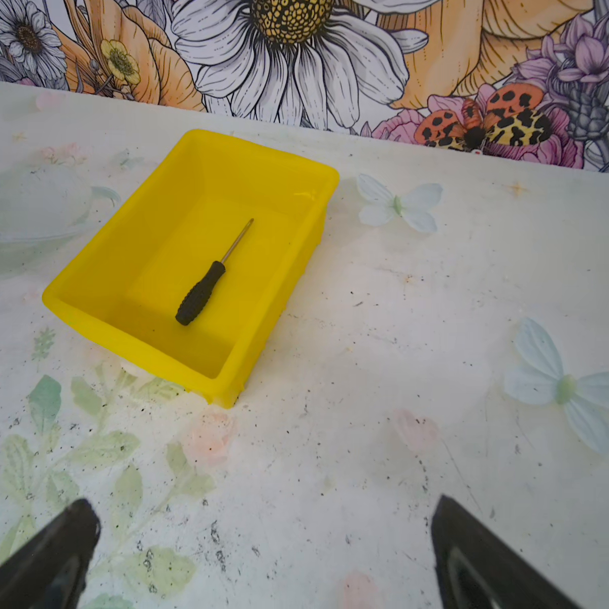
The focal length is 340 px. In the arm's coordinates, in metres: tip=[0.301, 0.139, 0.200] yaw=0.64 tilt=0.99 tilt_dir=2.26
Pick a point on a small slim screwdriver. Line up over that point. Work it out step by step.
Small slim screwdriver: pixel (198, 295)
Spot straight below the gripper: (277, 521)
Gap right in the picture ≈ -0.073 m
Gap up in the picture ≈ 0.184 m
Picture right, in the arm's axes = (cos(yaw), sin(yaw)) = (cos(0.64), sin(0.64)) = (0.802, 0.597)
Picture up, in the arm's axes = (-sin(yaw), cos(yaw)) = (-0.597, 0.802)
Move = gap right × picture right + gap up × picture up = -0.073 × (0.802, 0.597) + 0.184 × (-0.597, 0.802) = (-0.168, 0.104) m
Target = tip + move = (0.301, 0.139) + (-0.168, 0.104) = (0.133, 0.243) m
Length of the move = √((-0.168)² + 0.104²) = 0.198 m
Already lined up (within 0.02 m)? 0.198 ≥ 0.02, so no
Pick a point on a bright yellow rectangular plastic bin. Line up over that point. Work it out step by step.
Bright yellow rectangular plastic bin: pixel (222, 180)
Spot straight below the gripper: (277, 521)
Gap right in the picture ≈ -0.054 m
Gap up in the picture ≈ 0.326 m
Picture right, in the arm's axes = (cos(yaw), sin(yaw)) = (cos(0.64), sin(0.64)) = (0.802, 0.597)
Picture up, in the arm's axes = (-sin(yaw), cos(yaw)) = (-0.597, 0.802)
Move = gap right × picture right + gap up × picture up = -0.054 × (0.802, 0.597) + 0.326 × (-0.597, 0.802) = (-0.238, 0.229) m
Target = tip + move = (0.301, 0.139) + (-0.238, 0.229) = (0.063, 0.368) m
Length of the move = √((-0.238)² + 0.229²) = 0.330 m
Already lined up (within 0.02 m)? 0.330 ≥ 0.02, so no
